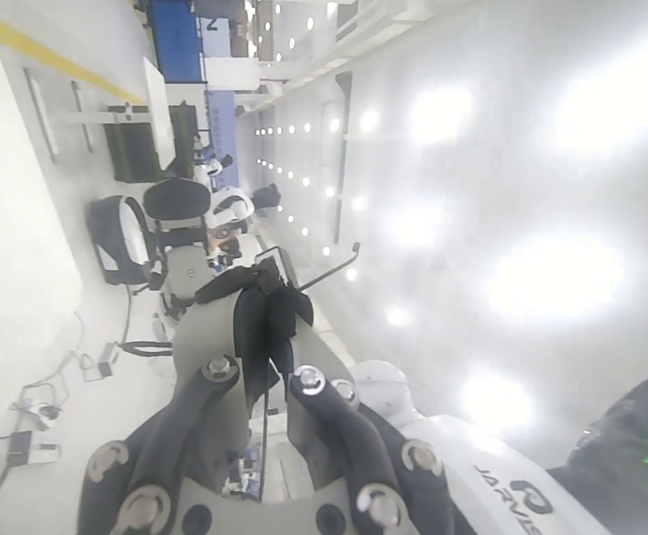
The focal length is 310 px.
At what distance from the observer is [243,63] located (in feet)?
20.60

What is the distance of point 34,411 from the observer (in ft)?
3.92

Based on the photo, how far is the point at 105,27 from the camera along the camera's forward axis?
307.2 cm

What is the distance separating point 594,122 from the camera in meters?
3.75

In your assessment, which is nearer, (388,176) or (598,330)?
(598,330)

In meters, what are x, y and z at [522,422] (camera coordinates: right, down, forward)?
(2.460, 2.010, 4.270)

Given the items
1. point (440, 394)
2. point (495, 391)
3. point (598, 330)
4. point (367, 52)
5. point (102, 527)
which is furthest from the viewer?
point (367, 52)

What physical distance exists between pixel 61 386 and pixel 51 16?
7.830ft

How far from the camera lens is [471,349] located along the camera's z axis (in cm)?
469.2

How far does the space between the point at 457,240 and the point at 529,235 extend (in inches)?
32.47

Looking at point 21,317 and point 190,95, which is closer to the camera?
point 21,317

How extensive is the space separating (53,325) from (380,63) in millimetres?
6425

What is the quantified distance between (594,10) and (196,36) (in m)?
5.02

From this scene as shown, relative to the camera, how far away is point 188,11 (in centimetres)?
500.2

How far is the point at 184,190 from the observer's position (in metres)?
0.26

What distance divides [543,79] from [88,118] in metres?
4.51

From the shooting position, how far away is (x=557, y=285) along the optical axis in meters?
3.98

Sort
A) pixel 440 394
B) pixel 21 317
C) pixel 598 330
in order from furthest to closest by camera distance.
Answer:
pixel 440 394 → pixel 598 330 → pixel 21 317

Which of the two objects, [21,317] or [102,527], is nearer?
[102,527]

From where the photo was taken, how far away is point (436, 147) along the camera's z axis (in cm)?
498.9

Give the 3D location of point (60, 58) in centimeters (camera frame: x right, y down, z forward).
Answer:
(-178.7, -139.8, 197.0)

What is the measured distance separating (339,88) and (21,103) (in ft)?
19.31

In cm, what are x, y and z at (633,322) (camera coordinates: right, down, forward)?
(293.7, 58.5, 357.0)
